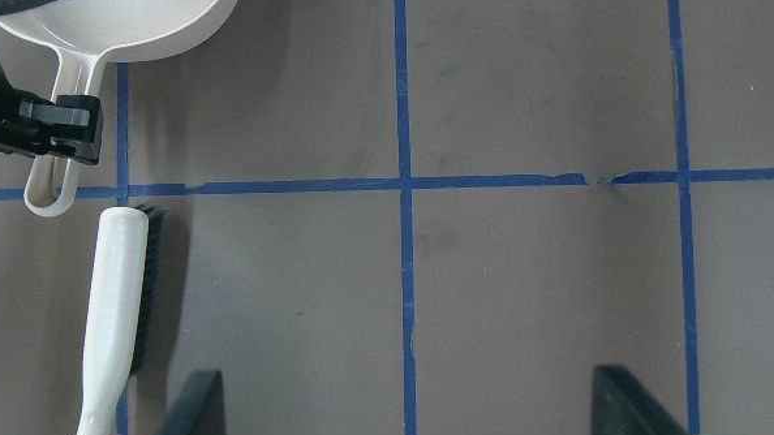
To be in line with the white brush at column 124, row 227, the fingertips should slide 19.6 cm left.
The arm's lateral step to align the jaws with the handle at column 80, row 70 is 23.3 cm left.
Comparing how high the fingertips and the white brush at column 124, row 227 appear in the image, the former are lower.
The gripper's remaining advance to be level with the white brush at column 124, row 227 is 30.8 cm.
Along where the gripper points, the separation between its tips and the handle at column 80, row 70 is 32.5 cm.
